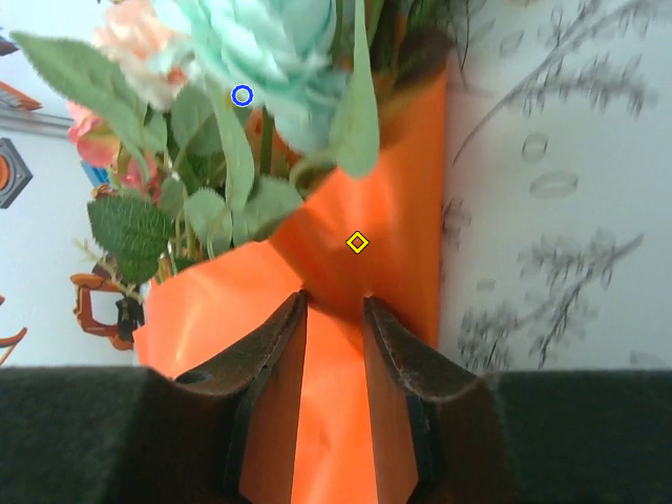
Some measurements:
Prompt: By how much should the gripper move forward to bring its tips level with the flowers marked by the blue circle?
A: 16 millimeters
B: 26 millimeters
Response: B

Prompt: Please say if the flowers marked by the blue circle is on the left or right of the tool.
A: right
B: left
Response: B

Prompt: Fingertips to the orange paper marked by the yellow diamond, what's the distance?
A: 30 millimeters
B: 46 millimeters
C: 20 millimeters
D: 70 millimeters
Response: A

